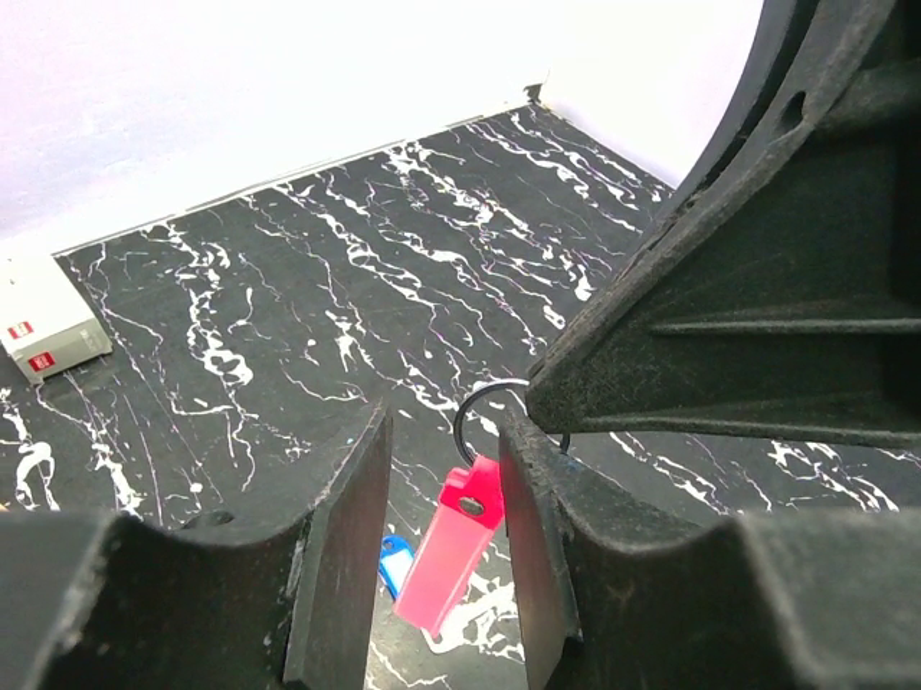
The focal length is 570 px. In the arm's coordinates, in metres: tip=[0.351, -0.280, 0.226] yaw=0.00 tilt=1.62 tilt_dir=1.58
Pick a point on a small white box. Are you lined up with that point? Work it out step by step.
Small white box: pixel (52, 331)
Spot straight below the gripper: (385, 648)
Error right in the image ≈ -0.236 m
Error up in the image ≈ 0.169 m
Image right, in the arm's axes = (cos(yaw), sin(yaw)) = (cos(0.00), sin(0.00)) = (1.000, 0.000)
Image up, in the arm's axes = (-sin(yaw), cos(yaw)) = (0.000, 1.000)
Move = error right * image right + error up * image up = -0.236 * (1.000, 0.000) + 0.169 * (0.000, 1.000) = (-0.236, 0.169) m
Target = tip + move = (0.351, -0.280) + (-0.236, 0.169) = (0.115, -0.111) m
Length of the move = sqrt((-0.236)^2 + 0.169^2) = 0.290 m
Lined up (within 0.02 m)? 0.290 >= 0.02, so no
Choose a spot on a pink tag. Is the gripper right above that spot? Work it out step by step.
Pink tag: pixel (468, 518)
Spot straight below the gripper: (385, 648)
Error right in the image ≈ 0.013 m
Error up in the image ≈ -0.010 m (as if seen from straight overhead; perspective puts the point's pixel above the landing spot)
Image right, in the arm's axes = (cos(yaw), sin(yaw)) = (cos(0.00), sin(0.00)) = (1.000, 0.000)
Image up, in the arm's axes = (-sin(yaw), cos(yaw)) = (0.000, 1.000)
Move = error right * image right + error up * image up = 0.013 * (1.000, 0.000) + (-0.010) * (0.000, 1.000) = (0.013, -0.010) m
Target = tip + move = (0.351, -0.280) + (0.013, -0.010) = (0.364, -0.290) m
Length of the move = sqrt(0.013^2 + (-0.010)^2) = 0.016 m
Lined up (within 0.02 m)? 0.016 < 0.02, so yes
